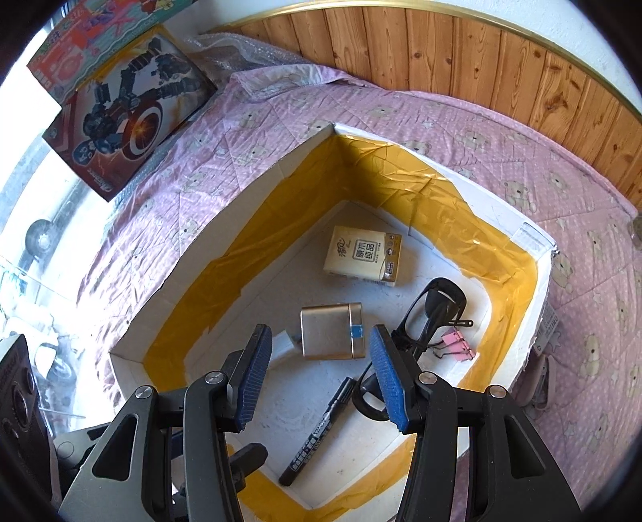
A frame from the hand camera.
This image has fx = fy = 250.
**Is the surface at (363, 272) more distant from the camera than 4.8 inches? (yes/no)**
Yes.

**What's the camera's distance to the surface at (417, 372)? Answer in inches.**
3.1 inches.

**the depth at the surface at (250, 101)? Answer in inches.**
19.0 inches.

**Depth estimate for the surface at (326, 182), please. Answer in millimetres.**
257 millimetres.

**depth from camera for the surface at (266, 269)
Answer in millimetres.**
272 millimetres.

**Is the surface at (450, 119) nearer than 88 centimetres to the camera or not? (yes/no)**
Yes.

